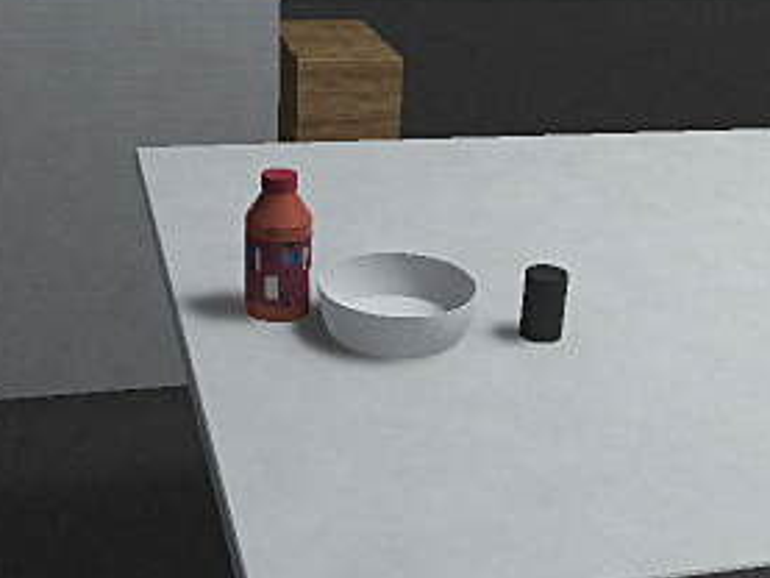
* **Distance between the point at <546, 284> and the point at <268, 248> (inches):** 9.3
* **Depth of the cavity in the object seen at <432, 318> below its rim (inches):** 1.5
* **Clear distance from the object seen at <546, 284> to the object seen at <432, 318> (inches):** 1.6
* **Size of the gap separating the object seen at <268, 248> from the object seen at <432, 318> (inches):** 0.4
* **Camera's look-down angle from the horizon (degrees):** 24
